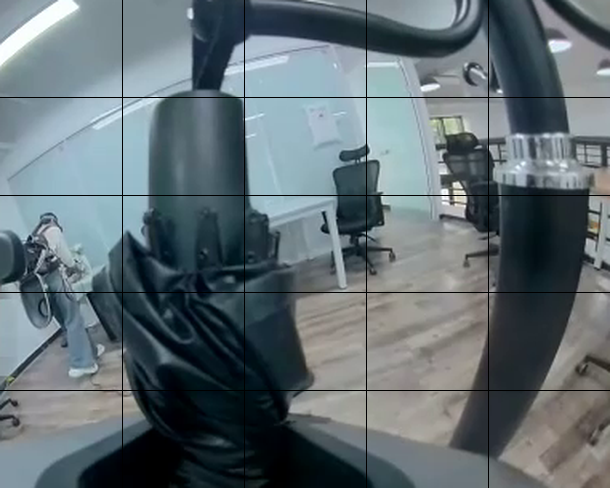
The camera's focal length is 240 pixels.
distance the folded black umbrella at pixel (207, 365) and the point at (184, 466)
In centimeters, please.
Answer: 5.1 centimetres
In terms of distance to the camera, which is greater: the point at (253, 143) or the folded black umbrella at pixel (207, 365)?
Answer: The point at (253, 143)
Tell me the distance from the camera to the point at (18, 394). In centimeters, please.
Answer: 97.3 centimetres
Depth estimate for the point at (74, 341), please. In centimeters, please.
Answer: 131.4 centimetres
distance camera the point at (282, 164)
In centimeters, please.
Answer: 281.3 centimetres
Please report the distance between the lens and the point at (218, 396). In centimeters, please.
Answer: 6.6 centimetres
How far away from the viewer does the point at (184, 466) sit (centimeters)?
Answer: 6.1 centimetres
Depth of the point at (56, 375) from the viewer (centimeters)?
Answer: 131.5 centimetres
